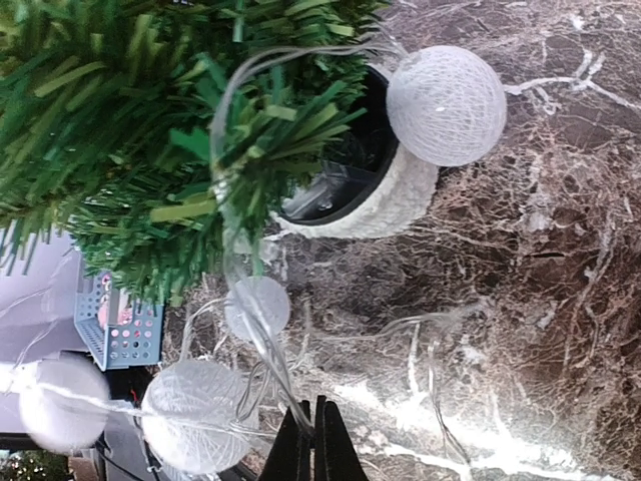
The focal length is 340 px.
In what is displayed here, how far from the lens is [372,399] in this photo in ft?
0.675

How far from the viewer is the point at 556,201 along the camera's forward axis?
15.0cm

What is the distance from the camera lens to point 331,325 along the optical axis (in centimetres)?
24.0

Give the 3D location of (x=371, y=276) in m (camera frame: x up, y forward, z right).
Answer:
(-0.023, 0.224, 0.039)

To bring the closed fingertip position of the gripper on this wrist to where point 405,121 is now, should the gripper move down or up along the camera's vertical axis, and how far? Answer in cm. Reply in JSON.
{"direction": "up", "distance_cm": 9.8}

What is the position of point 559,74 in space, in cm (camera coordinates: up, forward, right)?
(9.9, 15.1, 14.8)

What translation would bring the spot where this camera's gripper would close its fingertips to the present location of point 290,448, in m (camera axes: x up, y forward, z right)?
(0.005, -0.026, -0.005)

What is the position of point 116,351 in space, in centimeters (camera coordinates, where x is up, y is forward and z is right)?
(-13.8, 36.9, -24.5)

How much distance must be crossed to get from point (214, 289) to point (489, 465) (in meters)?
0.297

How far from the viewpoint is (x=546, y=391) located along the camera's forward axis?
0.447 ft

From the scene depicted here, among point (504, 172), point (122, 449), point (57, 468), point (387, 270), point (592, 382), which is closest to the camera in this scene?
point (592, 382)

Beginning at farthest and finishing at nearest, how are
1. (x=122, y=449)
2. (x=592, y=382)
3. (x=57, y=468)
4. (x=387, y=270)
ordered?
(x=57, y=468), (x=122, y=449), (x=387, y=270), (x=592, y=382)

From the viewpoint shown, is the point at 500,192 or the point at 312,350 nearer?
the point at 500,192

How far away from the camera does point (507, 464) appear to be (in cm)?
13.9

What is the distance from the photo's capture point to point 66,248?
1.873 feet

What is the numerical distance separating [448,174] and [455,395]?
131mm

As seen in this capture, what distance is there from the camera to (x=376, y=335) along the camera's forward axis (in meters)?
0.214

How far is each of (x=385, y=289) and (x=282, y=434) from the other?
153mm

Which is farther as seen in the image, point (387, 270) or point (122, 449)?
point (122, 449)

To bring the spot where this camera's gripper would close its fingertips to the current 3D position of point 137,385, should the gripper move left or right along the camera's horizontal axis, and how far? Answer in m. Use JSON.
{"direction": "left", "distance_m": 0.267}

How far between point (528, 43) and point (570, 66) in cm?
3.4

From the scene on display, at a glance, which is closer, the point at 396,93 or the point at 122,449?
the point at 396,93

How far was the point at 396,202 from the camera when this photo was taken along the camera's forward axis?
170 mm

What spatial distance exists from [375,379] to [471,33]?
247 mm

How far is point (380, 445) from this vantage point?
0.637 feet

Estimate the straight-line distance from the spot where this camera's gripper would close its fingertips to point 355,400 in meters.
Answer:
0.136

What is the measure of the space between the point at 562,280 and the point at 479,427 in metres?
0.092
